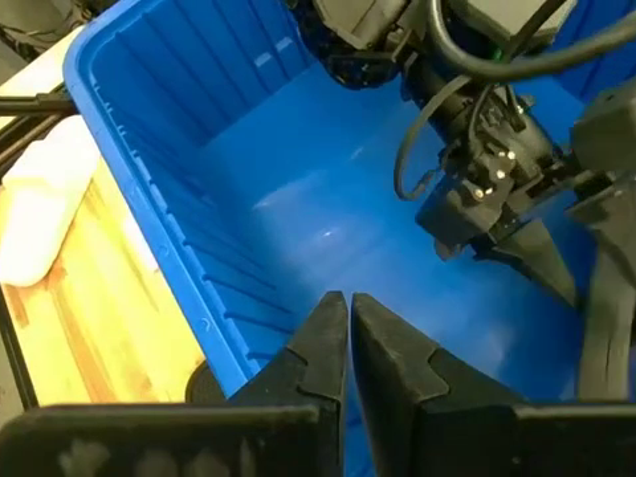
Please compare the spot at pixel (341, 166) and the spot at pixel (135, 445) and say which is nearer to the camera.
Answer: Going with the spot at pixel (135, 445).
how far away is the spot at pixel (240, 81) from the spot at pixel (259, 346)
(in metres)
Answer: It comes to 0.347 m.
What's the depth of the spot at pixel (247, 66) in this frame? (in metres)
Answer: 0.506 m, roughly.
